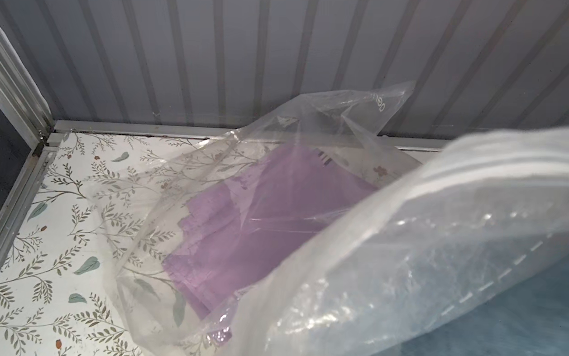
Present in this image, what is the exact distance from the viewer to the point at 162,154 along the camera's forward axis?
44.9 centimetres

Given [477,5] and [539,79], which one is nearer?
[477,5]

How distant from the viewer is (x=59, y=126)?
479 mm

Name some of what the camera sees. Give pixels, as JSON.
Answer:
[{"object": "vacuum bag", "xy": [358, 296]}]

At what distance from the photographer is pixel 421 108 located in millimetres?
519

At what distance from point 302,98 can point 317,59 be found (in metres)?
0.056

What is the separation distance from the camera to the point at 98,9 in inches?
14.63

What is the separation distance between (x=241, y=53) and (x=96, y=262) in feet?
1.060

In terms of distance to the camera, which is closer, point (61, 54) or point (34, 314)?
point (34, 314)

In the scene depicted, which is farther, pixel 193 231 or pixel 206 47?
pixel 206 47

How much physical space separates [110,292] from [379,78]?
0.446 m

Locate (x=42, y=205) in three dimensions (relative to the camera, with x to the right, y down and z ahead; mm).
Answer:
(-337, 34, 369)

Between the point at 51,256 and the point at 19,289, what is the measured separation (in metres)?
0.049

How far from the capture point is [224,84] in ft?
1.530

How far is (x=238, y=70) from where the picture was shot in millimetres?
451

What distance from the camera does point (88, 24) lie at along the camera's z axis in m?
0.382

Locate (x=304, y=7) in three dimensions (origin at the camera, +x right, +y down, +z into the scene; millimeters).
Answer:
(19, -187, 396)

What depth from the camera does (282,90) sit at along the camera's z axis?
479 mm
